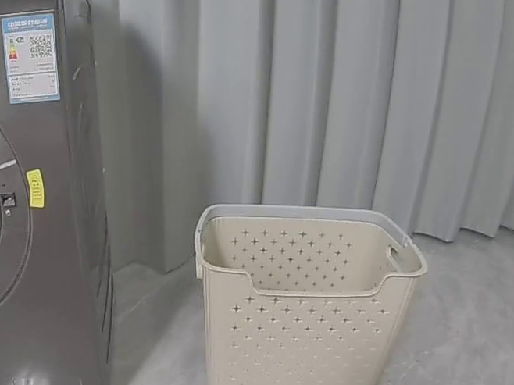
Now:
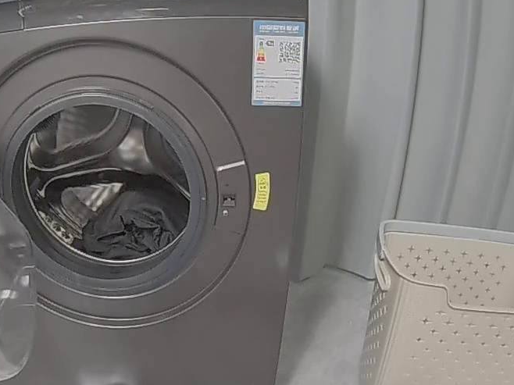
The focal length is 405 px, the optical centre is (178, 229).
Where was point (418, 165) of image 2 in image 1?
[276, 146]
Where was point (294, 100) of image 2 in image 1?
[52, 94]
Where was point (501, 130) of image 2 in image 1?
[363, 106]
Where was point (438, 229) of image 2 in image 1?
[273, 211]
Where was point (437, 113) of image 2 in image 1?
[291, 92]
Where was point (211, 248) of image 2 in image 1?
[2, 248]
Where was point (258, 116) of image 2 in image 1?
[19, 114]
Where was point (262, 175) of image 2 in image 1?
[32, 172]
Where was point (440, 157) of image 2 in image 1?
[299, 136]
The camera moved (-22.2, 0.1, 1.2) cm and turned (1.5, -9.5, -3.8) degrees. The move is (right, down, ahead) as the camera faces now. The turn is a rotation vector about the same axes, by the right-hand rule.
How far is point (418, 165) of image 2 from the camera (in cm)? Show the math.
Match in image 1: (276, 146)
Lens distortion: too large to triangulate
Depth by eye ~ 108.8 cm
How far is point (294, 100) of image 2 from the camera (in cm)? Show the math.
Match in image 1: (52, 94)
Lens distortion: too large to triangulate
Depth by eye ~ 51.5 cm
